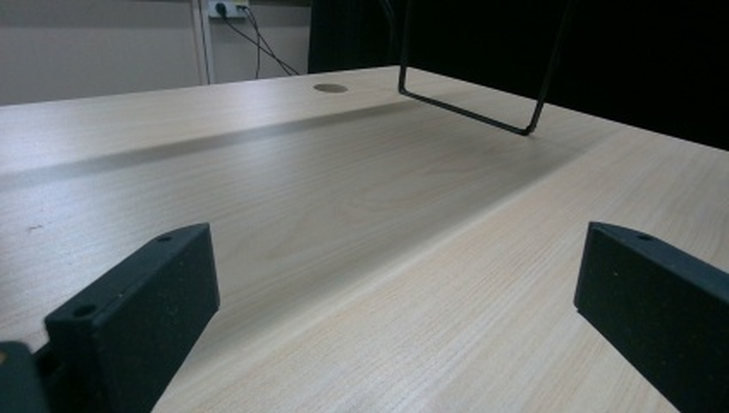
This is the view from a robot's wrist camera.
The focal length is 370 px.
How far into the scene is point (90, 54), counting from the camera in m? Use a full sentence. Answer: The camera is separated from point (90, 54) by 1.281 m.
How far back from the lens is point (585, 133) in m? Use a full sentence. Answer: From the viewpoint of this photo, point (585, 133) is 0.472 m away.
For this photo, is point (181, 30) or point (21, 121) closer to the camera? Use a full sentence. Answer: Between point (181, 30) and point (21, 121), the one closer to the camera is point (21, 121).
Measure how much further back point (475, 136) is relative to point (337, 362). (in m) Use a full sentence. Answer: In this image, point (475, 136) is behind point (337, 362) by roughly 0.266 m.
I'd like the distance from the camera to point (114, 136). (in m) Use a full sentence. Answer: Along the camera's viewing axis, point (114, 136) is 0.319 m out.
